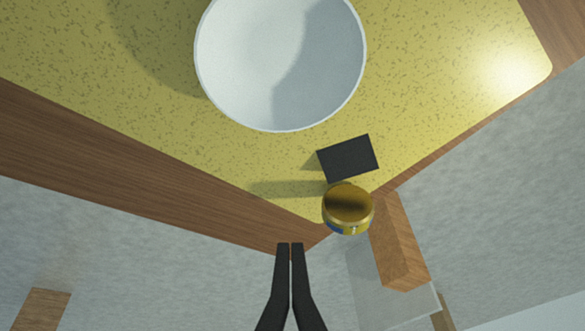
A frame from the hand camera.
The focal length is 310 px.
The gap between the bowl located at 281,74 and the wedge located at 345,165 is 89mm.
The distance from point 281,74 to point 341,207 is 231mm.
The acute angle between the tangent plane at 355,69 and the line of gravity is 29°.
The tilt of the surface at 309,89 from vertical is 58°.
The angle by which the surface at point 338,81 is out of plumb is 44°.
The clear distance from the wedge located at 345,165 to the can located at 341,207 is 31mm.
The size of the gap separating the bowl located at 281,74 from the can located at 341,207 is 160mm.
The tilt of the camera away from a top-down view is 46°.
